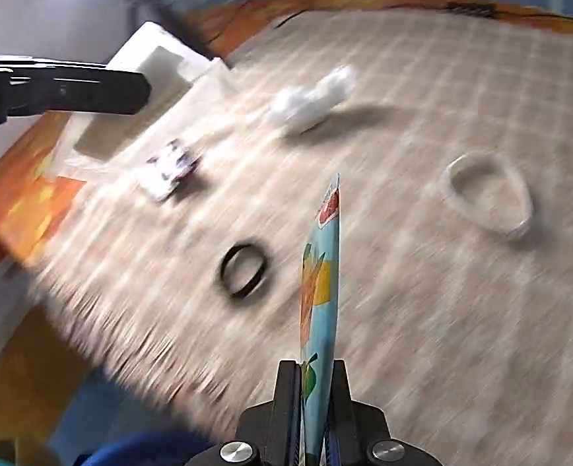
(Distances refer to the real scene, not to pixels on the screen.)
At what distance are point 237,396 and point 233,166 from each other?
0.678ft

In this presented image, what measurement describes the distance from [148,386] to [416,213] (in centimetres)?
21.4

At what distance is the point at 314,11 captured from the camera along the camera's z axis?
54.2 cm

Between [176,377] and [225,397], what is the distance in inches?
1.54

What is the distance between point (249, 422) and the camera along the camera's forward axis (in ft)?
0.298

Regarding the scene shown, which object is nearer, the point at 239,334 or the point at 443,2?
the point at 239,334

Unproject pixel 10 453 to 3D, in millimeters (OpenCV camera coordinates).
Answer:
(-456, 339, 472)

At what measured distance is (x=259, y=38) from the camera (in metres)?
0.553

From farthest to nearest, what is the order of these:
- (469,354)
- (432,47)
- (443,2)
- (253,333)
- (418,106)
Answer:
(443,2)
(432,47)
(418,106)
(253,333)
(469,354)

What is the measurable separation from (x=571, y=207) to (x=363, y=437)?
246 millimetres

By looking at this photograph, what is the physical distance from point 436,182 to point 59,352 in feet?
2.544

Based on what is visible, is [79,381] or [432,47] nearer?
[432,47]

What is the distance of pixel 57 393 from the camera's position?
0.653 m

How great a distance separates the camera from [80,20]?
786mm

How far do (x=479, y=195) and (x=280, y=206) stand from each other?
14.6 cm

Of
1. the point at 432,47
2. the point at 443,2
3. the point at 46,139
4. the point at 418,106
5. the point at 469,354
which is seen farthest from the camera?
the point at 46,139

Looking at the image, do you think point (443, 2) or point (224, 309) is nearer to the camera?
point (224, 309)

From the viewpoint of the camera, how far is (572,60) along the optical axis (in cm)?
34.1

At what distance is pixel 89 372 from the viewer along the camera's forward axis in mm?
657

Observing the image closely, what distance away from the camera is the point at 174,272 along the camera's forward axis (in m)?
0.300

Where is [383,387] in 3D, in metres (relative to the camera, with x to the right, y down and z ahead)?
(0.051, 0.082, 0.202)

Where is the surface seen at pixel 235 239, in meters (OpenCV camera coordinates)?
(-0.038, 0.005, 0.299)

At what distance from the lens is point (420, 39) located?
1.405ft
